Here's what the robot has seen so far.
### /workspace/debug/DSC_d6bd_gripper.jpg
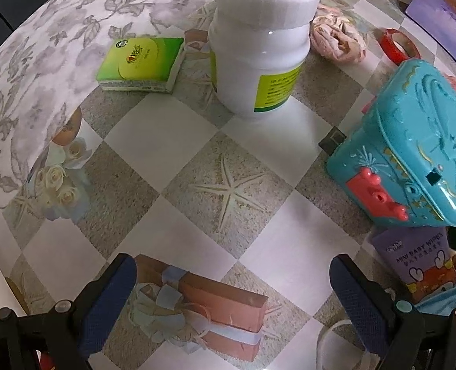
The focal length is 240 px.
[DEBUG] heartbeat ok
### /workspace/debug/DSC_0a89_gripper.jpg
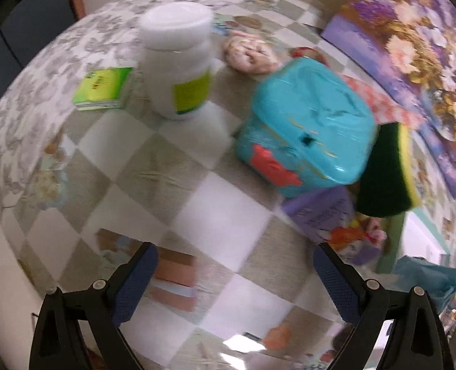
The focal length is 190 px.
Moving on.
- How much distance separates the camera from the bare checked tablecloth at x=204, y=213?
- 15.8 centimeters.
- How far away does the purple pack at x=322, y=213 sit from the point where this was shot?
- 14.7 centimeters.
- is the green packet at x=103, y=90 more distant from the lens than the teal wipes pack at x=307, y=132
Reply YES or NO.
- YES.
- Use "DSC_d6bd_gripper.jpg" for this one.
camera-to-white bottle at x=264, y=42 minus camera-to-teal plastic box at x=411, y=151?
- 2.0 centimeters.
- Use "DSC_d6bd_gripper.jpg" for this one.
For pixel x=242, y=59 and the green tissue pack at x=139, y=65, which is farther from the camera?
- The green tissue pack at x=139, y=65.
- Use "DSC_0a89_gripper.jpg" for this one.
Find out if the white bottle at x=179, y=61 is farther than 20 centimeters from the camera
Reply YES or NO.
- NO.
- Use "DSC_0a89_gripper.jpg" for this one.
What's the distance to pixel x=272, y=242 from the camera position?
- 16.0 centimeters.
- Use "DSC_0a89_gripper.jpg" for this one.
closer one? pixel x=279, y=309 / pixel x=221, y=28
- Pixel x=279, y=309.
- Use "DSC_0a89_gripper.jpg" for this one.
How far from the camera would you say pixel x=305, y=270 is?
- 15.7 centimeters.
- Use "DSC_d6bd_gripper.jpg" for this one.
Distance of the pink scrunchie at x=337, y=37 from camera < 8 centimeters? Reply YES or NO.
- NO.
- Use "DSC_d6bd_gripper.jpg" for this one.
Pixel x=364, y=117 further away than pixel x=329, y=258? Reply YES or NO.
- NO.
